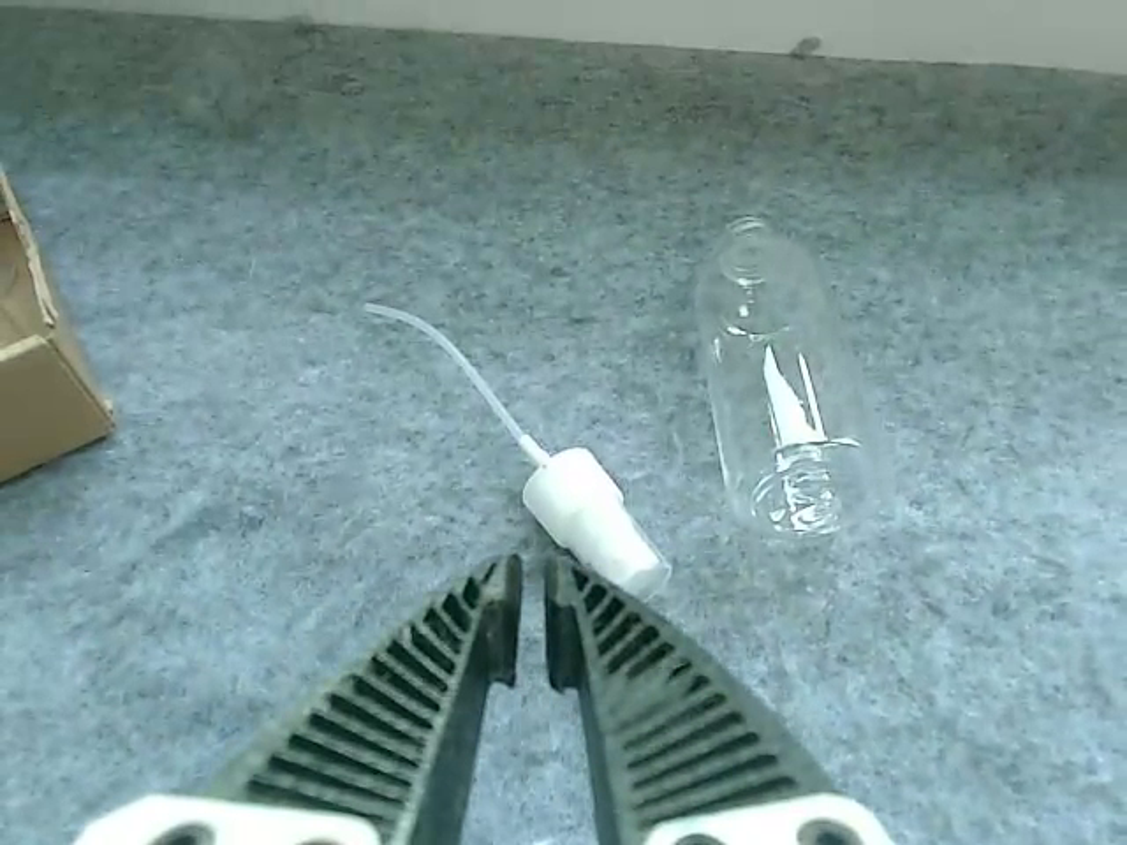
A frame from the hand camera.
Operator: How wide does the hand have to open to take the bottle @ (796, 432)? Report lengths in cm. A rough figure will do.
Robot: 5 centimeters or so.
